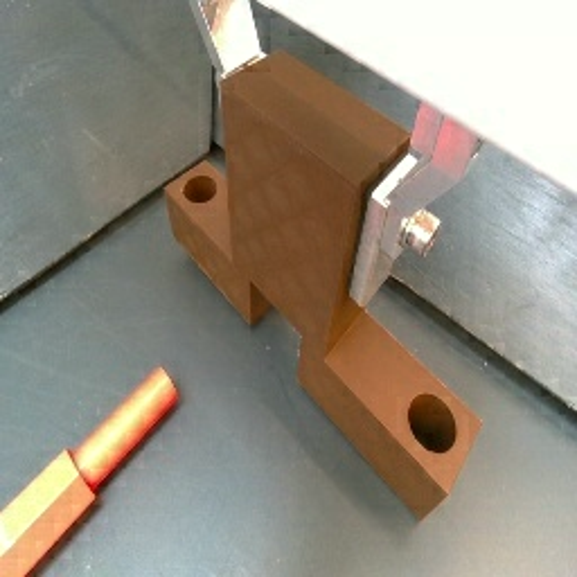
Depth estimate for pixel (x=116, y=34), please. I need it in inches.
9 inches from the camera.

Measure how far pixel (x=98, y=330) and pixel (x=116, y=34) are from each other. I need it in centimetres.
About 15 centimetres apart.

